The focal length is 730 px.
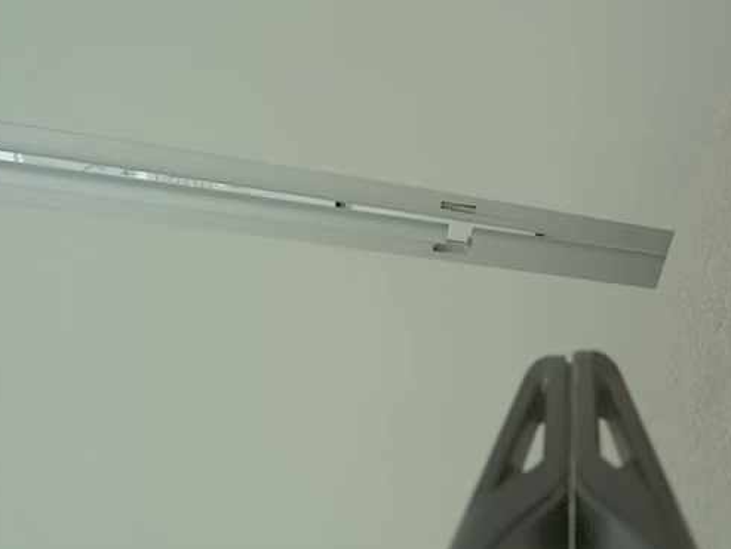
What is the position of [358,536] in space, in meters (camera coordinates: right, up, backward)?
(-0.008, -0.362, -1.023)

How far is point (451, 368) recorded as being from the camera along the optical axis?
0.860 meters

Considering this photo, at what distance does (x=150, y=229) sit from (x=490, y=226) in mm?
347

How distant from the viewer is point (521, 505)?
0.244ft

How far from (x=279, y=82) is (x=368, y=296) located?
24.0cm

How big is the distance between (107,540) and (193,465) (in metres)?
0.199

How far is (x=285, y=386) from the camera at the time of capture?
2.973 feet

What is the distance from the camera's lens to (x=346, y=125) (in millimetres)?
733

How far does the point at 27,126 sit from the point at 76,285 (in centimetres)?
17.3

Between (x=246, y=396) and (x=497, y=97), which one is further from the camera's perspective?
(x=246, y=396)

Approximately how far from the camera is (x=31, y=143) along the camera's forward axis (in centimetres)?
79.7

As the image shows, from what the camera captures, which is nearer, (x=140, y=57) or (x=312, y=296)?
(x=140, y=57)

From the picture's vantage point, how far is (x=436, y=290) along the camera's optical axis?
811 mm

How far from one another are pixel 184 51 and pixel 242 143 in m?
0.093

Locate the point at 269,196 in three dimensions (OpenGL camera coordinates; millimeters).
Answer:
(-91, 77, -788)

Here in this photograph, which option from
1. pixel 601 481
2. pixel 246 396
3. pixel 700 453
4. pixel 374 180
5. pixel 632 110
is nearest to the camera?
pixel 601 481

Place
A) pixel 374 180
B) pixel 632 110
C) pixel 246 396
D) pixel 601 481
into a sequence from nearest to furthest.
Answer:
1. pixel 601 481
2. pixel 632 110
3. pixel 374 180
4. pixel 246 396

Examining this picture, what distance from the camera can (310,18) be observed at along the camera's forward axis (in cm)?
69.0

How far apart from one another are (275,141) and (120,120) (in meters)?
0.144

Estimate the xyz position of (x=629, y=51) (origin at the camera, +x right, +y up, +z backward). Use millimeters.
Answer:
(240, 206, -649)

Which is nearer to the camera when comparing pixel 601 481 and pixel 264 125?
pixel 601 481

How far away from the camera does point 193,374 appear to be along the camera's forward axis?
91.5cm

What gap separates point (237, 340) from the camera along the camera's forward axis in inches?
34.69
